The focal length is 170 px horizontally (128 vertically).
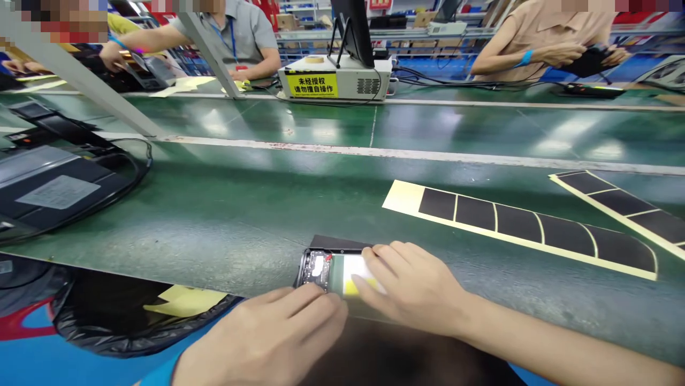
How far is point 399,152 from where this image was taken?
44.1 centimetres

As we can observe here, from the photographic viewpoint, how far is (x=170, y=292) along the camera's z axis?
1.886 feet

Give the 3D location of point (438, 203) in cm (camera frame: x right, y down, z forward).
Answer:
(18.8, 2.7, 32.4)

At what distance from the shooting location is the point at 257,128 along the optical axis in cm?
115.2

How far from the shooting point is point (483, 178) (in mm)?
373

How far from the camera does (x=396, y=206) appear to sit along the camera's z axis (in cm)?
32.0

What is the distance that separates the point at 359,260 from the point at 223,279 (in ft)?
0.674

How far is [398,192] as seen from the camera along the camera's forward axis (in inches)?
13.59

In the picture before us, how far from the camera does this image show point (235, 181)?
385 mm

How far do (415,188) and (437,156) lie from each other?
0.524 ft

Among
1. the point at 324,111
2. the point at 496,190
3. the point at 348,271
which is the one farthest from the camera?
the point at 324,111

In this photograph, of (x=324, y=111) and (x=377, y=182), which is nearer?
(x=377, y=182)

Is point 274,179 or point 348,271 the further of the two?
point 274,179

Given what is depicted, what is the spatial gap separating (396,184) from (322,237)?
0.695 feet

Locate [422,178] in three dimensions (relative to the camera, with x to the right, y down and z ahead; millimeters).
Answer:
(181, -44, 371)

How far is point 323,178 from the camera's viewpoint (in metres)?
0.374

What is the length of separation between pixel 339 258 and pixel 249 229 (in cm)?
18.2

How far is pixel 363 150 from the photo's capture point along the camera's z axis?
0.448m

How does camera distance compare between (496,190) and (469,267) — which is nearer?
(469,267)

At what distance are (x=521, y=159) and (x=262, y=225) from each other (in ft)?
2.087

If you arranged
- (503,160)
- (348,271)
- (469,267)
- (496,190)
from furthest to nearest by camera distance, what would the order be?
1. (503,160)
2. (496,190)
3. (469,267)
4. (348,271)

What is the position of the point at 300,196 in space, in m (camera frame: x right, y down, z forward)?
(-0.084, 0.008, 0.342)

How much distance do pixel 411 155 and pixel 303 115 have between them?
0.669 m
